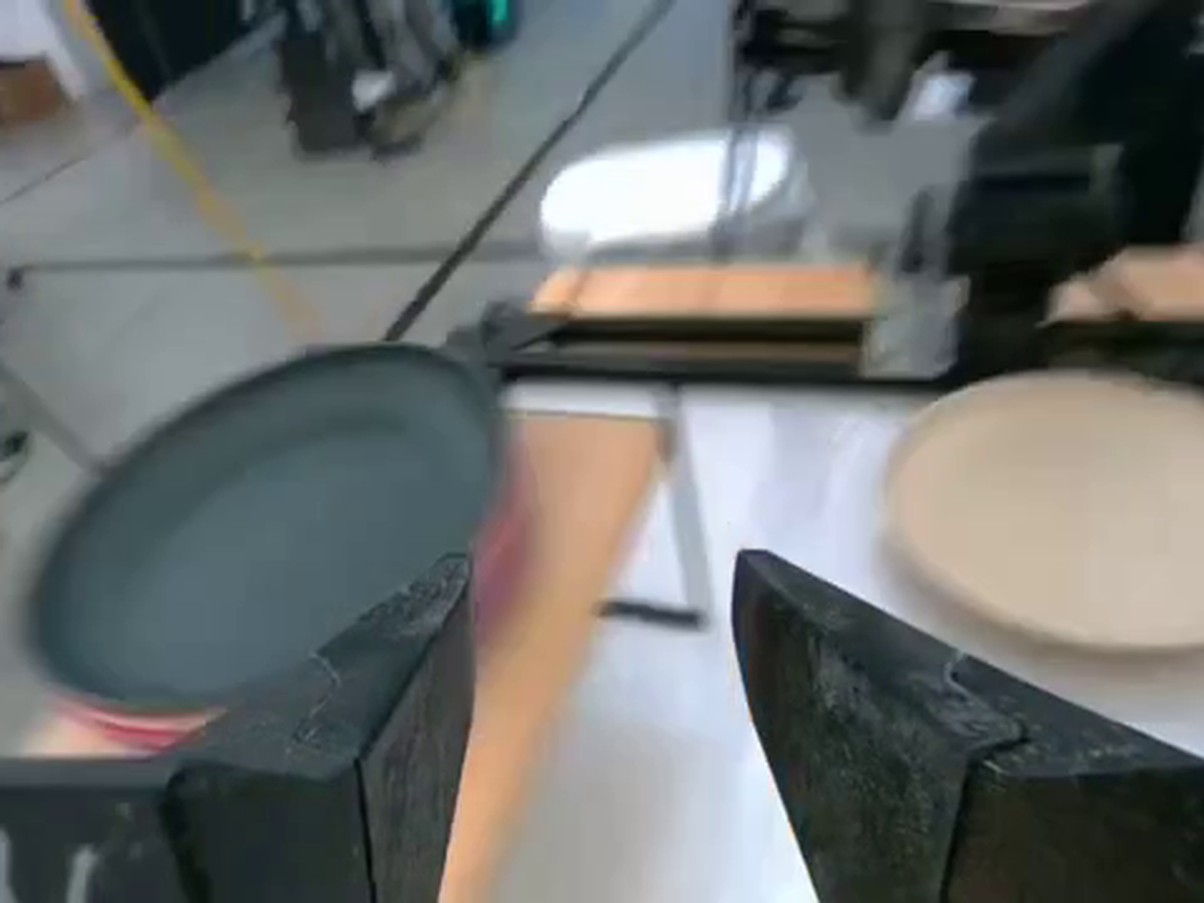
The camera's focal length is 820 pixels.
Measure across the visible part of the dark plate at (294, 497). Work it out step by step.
Physical size ≈ 18.5 cm
Opposite edges: (47, 668), (478, 378)
Apparent size = √((478 − 47)² + (668 − 378)²) = 519 px
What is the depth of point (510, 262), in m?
2.522
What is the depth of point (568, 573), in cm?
30.6
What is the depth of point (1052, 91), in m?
0.425
